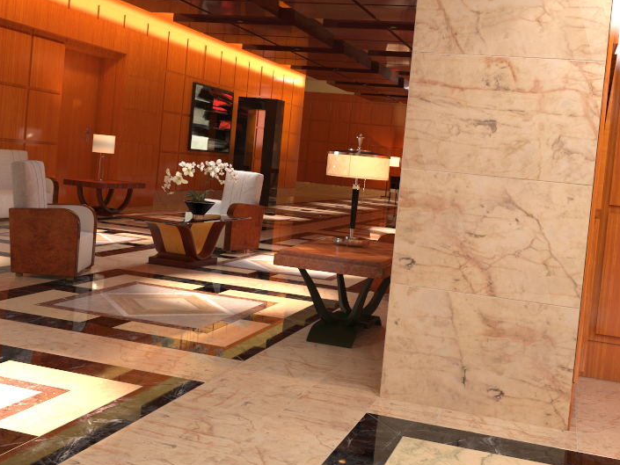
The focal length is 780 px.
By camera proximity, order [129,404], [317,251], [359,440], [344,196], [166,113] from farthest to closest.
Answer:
1. [344,196]
2. [166,113]
3. [317,251]
4. [129,404]
5. [359,440]

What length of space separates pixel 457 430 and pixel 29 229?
422 cm

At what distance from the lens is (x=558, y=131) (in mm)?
3731

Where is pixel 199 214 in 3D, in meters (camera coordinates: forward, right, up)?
(8.12, -1.15, 0.19)

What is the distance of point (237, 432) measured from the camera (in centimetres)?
343

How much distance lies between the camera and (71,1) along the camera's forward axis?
12287 mm

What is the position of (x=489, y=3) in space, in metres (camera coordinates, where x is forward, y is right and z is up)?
(3.79, 0.89, 1.14)

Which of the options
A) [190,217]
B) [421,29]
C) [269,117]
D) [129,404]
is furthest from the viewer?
[269,117]

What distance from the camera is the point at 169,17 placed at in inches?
599

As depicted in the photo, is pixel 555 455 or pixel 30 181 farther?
pixel 30 181

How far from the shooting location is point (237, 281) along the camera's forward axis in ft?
24.0

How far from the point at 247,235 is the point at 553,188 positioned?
596 centimetres

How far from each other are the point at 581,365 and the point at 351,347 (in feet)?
5.49

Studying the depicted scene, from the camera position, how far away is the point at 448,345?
397cm

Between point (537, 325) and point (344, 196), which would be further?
point (344, 196)

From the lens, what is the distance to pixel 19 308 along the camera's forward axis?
542 cm

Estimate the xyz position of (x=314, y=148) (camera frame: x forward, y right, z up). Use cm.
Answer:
(2992, 17, 326)

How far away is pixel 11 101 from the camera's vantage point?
1131cm

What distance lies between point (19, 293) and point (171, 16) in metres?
10.5

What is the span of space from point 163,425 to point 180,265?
447 centimetres

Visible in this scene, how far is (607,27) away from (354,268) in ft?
6.74

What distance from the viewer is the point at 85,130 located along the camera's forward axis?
13710 millimetres

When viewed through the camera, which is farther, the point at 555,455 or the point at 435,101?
the point at 435,101
